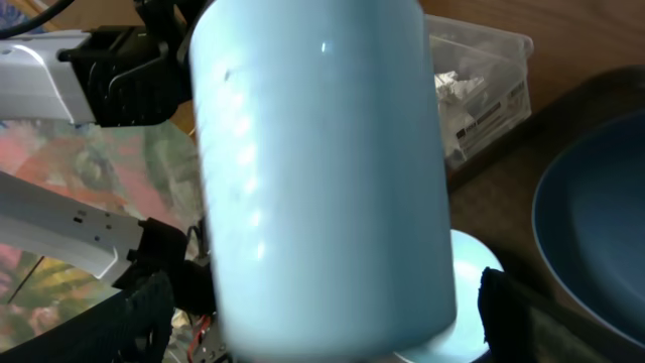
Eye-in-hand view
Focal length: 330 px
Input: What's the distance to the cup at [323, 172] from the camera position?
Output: 6 centimetres
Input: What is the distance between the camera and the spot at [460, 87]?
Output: 43 centimetres
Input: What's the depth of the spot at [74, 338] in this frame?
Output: 6 centimetres
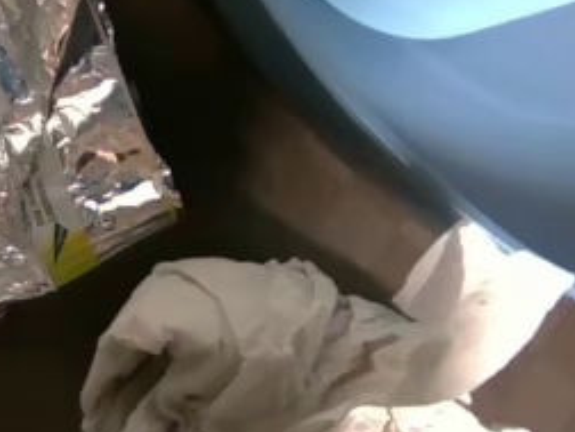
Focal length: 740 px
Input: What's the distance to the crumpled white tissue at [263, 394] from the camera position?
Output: 9 centimetres
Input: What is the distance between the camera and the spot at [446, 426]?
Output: 10 centimetres
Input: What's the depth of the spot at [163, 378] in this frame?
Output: 9 centimetres
